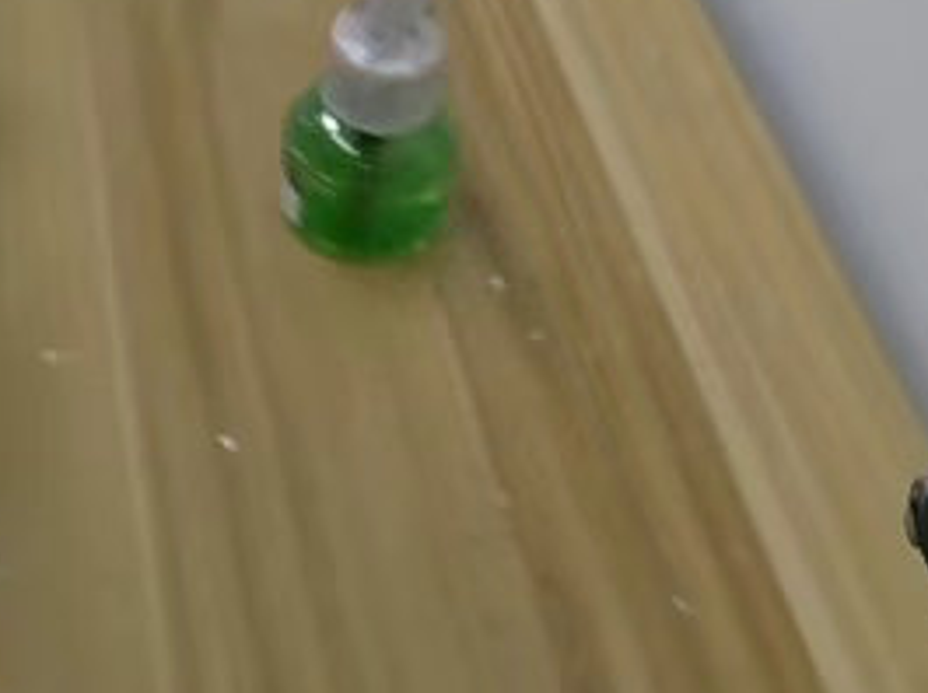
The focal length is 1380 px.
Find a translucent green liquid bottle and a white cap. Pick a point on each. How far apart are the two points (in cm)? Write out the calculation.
Translucent green liquid bottle: at (372, 152), depth ~ 31.5 cm
White cap: at (386, 43), depth ~ 30.5 cm
Gap across the image ~ 2.3 cm
Depth gap = 31.5 - 30.5 = 1.0 cm
Distance = sqrt(gap across the image**2 + depth gap**2) = sqrt(2.3**2 + 1.0**2) = 2.5 cm
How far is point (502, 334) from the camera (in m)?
0.314
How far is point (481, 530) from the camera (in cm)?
28.1
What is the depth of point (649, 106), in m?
0.368
